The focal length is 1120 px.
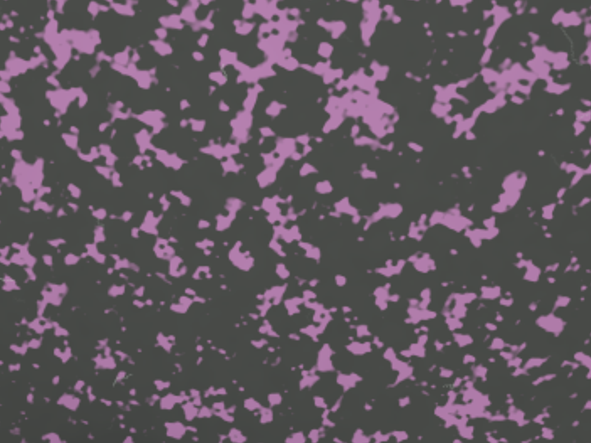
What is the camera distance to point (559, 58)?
0.816 feet

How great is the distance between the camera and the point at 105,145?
25.5 cm

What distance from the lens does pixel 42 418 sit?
0.291 metres

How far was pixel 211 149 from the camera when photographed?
0.256 meters

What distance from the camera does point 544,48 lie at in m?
0.247

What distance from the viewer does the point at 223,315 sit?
277mm
